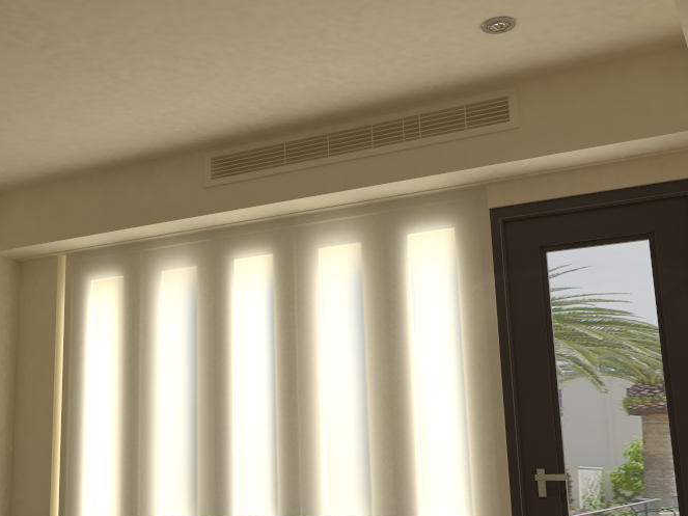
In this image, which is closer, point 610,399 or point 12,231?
point 610,399

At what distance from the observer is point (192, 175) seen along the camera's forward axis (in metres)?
5.35

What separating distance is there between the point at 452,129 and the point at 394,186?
426mm

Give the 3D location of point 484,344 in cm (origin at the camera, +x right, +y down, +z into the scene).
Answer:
(70, 44, 471)

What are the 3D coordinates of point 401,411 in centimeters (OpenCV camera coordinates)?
(30, 80, 484)

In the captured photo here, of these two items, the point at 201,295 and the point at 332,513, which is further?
the point at 201,295

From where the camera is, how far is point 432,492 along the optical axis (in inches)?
185

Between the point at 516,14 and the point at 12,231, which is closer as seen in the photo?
the point at 516,14

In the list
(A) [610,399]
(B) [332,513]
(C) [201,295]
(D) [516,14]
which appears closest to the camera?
(D) [516,14]

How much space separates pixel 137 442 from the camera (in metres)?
5.52

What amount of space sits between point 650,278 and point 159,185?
2.78m

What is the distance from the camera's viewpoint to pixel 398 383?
4.87m

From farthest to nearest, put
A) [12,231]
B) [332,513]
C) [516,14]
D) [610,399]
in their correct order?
[12,231] > [332,513] > [610,399] > [516,14]

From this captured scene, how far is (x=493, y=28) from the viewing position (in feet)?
13.1

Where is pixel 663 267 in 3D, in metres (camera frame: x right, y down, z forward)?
(1.50, 0.04, 4.45)

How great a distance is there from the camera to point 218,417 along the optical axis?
531cm

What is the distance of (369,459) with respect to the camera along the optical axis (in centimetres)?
486

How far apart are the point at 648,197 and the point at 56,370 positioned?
378 cm

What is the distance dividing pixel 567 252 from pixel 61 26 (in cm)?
264

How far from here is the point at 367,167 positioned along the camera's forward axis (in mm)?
4858

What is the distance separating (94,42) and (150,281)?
6.83ft

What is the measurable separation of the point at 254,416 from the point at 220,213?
1.17 metres

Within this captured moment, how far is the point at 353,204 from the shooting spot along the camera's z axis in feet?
16.8
